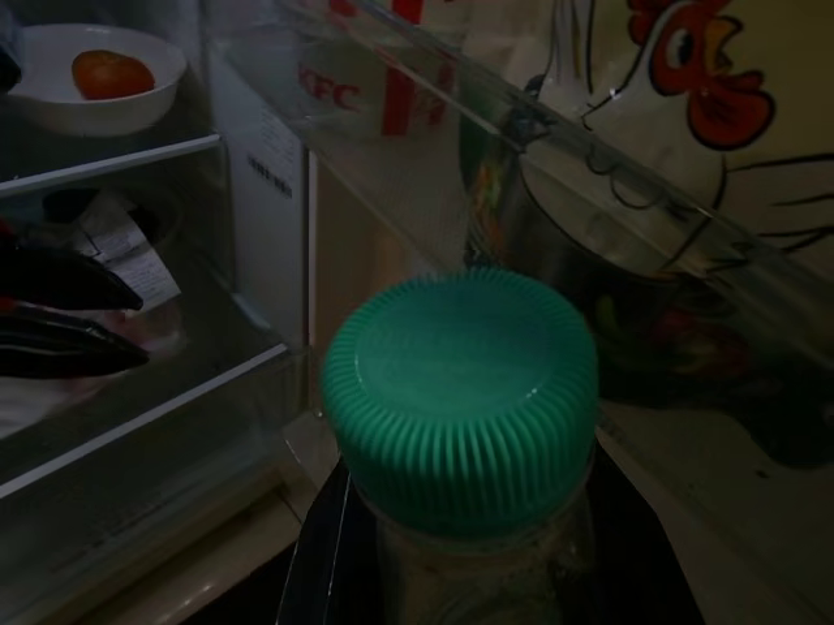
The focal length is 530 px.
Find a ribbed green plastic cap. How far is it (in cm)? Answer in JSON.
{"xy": [459, 384], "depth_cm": 6.0}
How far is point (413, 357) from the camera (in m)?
0.064
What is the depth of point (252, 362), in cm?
50.7
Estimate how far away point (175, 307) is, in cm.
52.7
